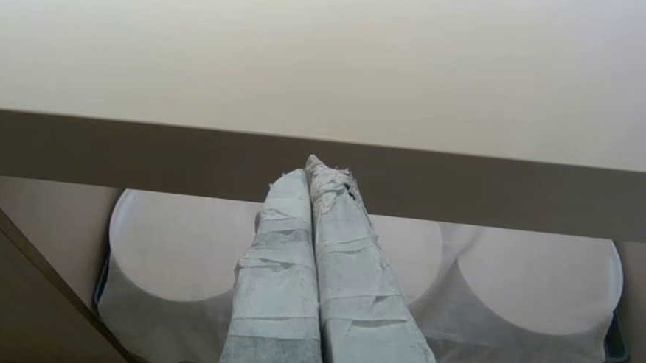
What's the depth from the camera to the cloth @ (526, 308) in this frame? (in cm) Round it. 69 cm
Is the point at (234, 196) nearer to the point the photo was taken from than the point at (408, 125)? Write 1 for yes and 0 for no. 0
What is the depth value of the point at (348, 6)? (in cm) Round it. 37 cm
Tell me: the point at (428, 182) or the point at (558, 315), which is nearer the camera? The point at (428, 182)
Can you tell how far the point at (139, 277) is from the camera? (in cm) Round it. 64 cm
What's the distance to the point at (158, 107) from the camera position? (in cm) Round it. 29 cm
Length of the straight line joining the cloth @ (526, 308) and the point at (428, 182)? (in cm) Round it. 46 cm
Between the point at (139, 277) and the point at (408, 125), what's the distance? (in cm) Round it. 49 cm
